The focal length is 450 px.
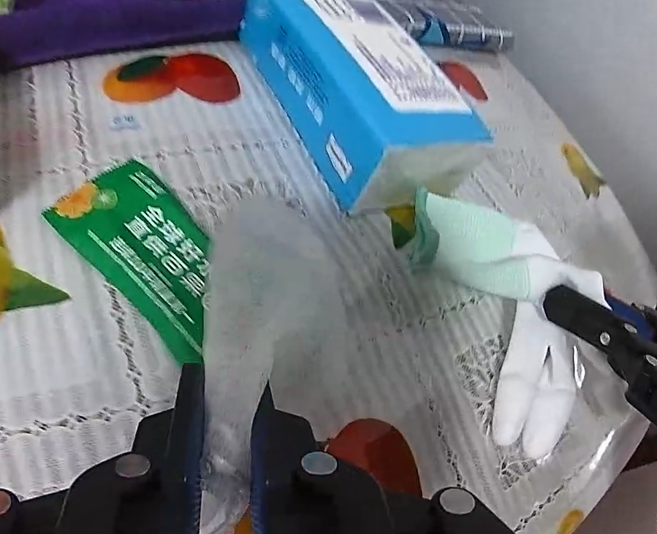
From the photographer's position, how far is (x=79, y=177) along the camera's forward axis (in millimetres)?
185

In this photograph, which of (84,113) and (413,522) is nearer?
(413,522)

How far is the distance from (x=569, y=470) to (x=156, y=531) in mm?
238

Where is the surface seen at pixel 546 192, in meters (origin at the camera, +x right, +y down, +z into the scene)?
(0.181, -0.058, 0.332)

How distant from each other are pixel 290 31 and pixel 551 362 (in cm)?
22.4

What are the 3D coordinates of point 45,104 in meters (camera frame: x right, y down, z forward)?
(-0.149, -0.091, 0.197)

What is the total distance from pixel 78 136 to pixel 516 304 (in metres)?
0.259

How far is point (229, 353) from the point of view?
0.105m

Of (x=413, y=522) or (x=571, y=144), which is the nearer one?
(x=413, y=522)

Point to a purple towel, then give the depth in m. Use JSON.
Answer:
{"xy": [82, 5], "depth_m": 0.196}

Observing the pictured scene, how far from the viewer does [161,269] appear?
6.76 inches

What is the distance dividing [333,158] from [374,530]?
187 millimetres

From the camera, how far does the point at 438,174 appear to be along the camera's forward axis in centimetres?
23.5

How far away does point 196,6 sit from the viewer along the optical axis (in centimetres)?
23.7

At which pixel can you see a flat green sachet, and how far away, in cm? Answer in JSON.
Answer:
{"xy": [141, 253], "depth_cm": 17.2}

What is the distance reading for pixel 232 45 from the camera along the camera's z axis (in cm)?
27.7

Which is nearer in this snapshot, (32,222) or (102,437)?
(102,437)

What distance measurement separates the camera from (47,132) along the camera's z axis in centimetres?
18.9

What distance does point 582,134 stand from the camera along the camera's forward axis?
0.539 m
